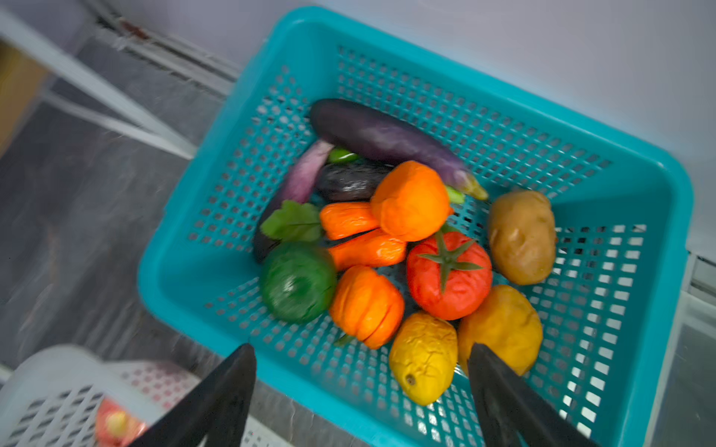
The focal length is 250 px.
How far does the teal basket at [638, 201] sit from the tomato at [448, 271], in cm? My estimate is 16.0 cm.
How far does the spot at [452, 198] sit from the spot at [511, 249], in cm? My estimate is 7.4 cm.
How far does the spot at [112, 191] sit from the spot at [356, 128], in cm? My estimate is 31.1 cm.
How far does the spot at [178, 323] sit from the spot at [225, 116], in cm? My estimate is 15.1 cm.
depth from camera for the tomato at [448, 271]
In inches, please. Estimated at 8.4 in.
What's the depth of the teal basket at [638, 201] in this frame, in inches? Roughly 7.9 in from the viewpoint.
